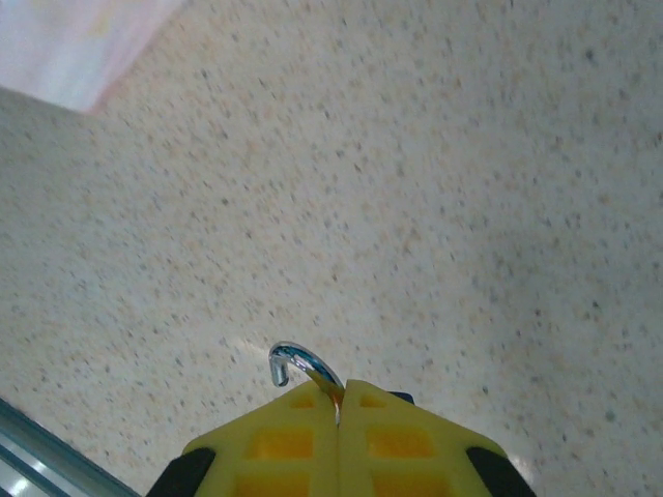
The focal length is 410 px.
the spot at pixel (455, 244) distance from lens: 180 mm
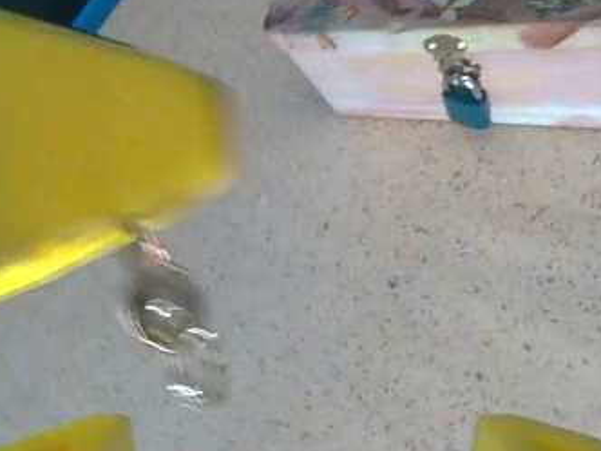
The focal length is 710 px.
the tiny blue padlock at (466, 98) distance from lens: 380 mm
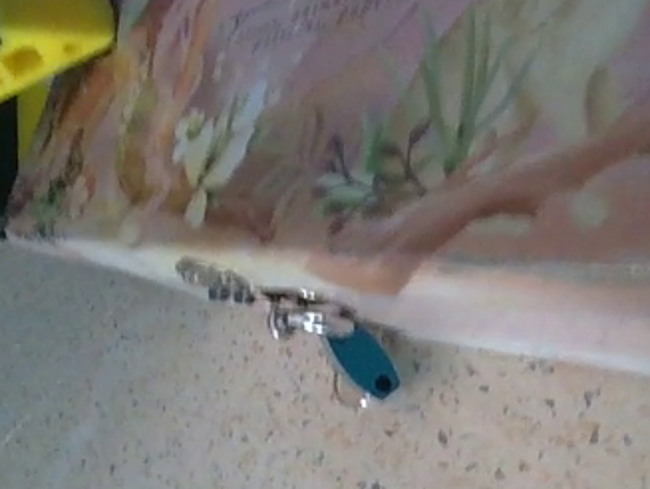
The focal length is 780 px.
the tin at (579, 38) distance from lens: 101 mm
